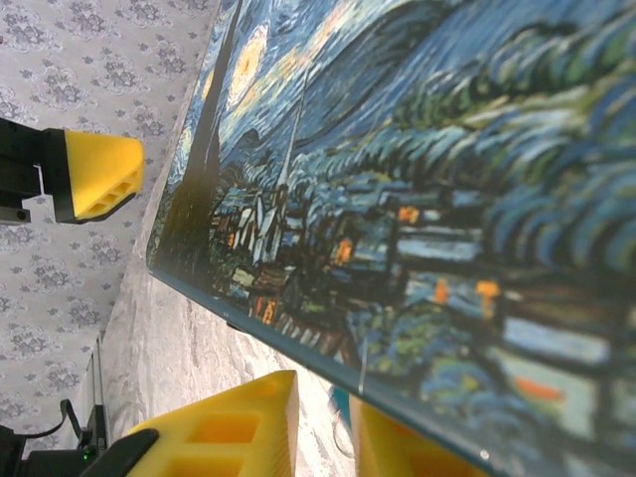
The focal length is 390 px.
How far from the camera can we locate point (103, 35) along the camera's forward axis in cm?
60.7

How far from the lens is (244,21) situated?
0.379 ft

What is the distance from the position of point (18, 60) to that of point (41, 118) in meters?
0.083

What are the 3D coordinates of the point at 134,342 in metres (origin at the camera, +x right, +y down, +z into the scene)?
(-0.212, 0.119, 0.443)

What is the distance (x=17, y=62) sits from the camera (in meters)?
0.560

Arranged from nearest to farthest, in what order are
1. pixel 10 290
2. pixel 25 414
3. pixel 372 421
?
pixel 372 421 < pixel 10 290 < pixel 25 414

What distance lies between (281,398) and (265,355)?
0.131 metres

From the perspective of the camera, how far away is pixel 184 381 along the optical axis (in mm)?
283

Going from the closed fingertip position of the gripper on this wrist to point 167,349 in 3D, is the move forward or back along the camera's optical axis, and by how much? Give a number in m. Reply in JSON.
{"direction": "forward", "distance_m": 0.243}

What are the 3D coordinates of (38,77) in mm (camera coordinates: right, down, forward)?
(-421, -243, 575)

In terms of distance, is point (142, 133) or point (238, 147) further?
point (142, 133)

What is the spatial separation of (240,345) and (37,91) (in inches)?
23.18

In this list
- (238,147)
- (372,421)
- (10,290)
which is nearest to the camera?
(372,421)

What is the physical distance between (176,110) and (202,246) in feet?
2.198

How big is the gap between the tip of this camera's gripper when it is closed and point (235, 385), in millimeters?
143

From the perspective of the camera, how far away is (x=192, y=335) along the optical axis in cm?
29.5

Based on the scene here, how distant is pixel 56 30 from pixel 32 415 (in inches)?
24.65

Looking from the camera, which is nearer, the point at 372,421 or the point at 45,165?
the point at 372,421

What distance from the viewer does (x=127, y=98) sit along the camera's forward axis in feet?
2.095

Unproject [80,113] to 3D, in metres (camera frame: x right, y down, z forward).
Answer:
(-0.378, -0.198, 0.609)

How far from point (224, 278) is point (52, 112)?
2.226ft

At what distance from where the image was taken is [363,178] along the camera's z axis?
0.054 m

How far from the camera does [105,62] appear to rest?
2.015 ft

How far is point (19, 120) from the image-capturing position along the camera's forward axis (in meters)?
0.572

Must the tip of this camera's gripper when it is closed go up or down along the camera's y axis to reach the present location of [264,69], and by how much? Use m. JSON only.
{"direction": "up", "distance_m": 0.075}

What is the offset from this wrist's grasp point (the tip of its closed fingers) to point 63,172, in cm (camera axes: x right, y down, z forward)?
(-16.6, -7.8, 15.4)

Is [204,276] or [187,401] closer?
[204,276]
